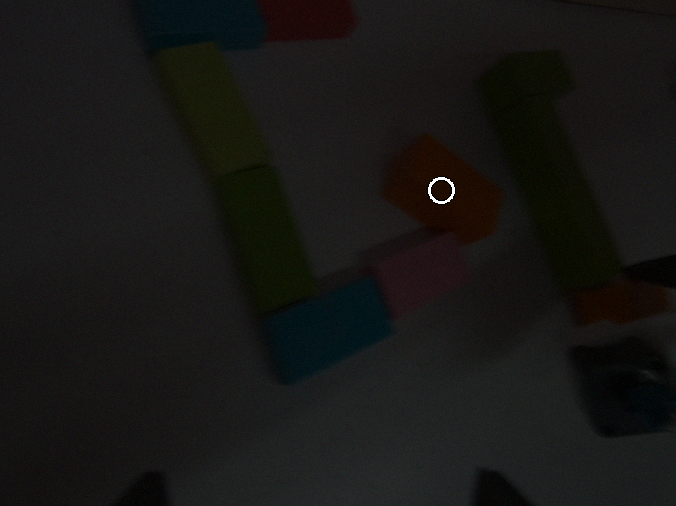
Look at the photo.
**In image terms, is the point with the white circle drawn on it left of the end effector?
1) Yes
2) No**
2)

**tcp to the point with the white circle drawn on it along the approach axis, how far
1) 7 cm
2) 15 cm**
2)

